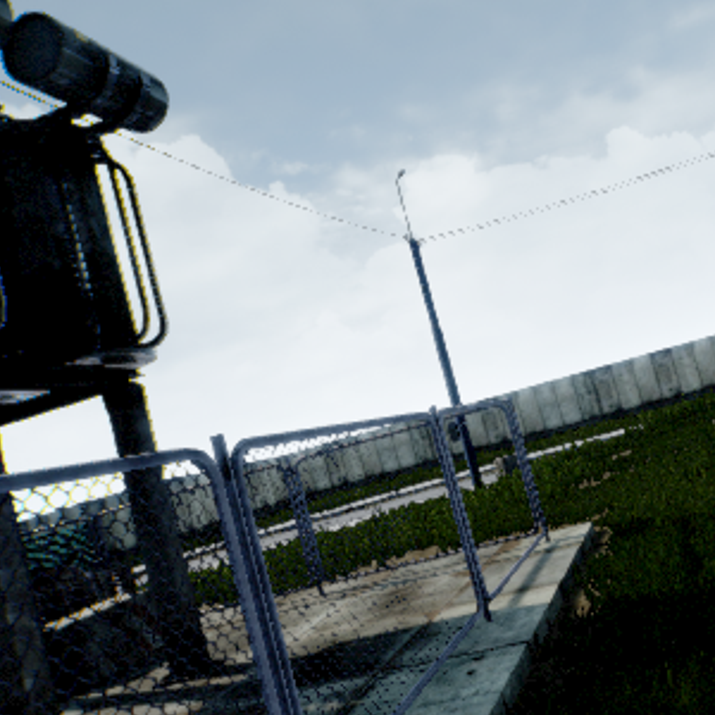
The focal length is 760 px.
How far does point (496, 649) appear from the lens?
21.1 ft

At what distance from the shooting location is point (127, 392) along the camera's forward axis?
9587 mm

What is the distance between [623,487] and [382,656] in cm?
679

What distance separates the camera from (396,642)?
778 centimetres

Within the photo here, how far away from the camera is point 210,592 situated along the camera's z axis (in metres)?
15.8

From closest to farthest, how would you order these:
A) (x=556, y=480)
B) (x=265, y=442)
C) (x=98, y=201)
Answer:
1. (x=265, y=442)
2. (x=98, y=201)
3. (x=556, y=480)

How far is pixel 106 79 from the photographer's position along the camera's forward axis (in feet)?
31.4

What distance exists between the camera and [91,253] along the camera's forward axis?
32.0 feet

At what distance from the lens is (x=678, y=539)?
7.95 metres

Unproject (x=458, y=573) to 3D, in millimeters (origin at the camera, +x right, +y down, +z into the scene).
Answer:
(1477, 3036, 10505)

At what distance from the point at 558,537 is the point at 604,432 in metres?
25.6

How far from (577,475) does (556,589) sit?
7193 millimetres

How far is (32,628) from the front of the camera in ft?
24.7

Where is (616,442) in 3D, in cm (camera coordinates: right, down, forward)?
(644, 213, 1791)

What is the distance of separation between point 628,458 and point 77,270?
1170cm

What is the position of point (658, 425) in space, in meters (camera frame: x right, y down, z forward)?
(6.99, 1.60, 16.54)

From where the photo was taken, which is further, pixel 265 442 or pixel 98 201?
pixel 98 201

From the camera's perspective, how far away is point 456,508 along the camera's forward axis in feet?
24.5

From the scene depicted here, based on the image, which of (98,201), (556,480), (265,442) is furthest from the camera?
(556,480)

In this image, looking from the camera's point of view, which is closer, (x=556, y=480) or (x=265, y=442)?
(x=265, y=442)

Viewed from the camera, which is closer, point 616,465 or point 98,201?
point 98,201

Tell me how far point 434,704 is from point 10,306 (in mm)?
6842

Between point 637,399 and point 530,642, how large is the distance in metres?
39.8
